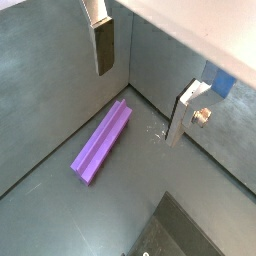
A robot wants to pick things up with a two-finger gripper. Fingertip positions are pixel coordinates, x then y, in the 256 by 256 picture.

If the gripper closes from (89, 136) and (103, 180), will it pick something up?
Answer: Yes

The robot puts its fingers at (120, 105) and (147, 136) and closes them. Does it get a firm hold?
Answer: No

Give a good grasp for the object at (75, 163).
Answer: [[93, 131], [120, 150]]

